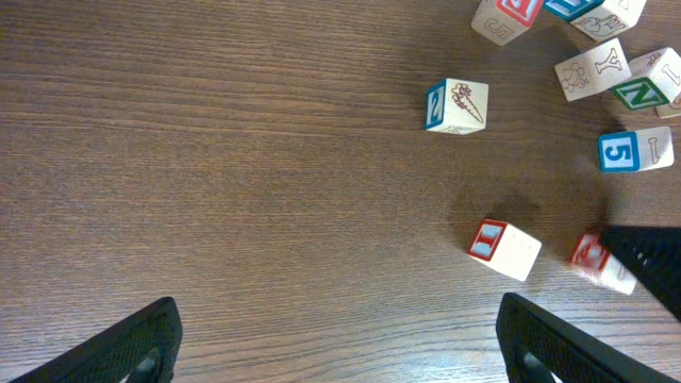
Should the gripper move to the right or to the left in order to pull away from the pale block at (594, 70)?
Left.
Identify the direction, left or right, in which the red-faced cube at (594, 264) must move to be horizontally centred in the picture.
Left.
Is the pale block at (594, 70) down or up from the red-faced cube at (594, 264), going by the image?
Up.
